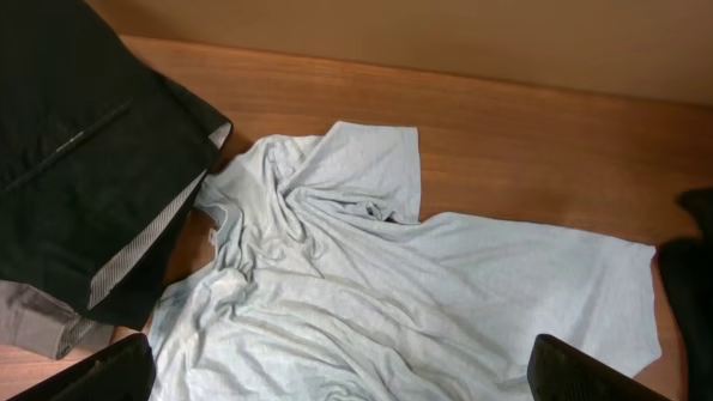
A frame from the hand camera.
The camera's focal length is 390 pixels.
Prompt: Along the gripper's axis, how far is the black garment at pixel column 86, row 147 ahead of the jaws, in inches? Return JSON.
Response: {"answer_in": 11}

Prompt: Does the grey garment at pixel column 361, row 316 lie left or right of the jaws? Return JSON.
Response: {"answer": "right"}

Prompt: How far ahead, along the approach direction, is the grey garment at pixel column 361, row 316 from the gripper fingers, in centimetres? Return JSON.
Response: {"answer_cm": 29}

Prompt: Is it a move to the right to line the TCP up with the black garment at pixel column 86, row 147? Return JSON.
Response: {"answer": false}

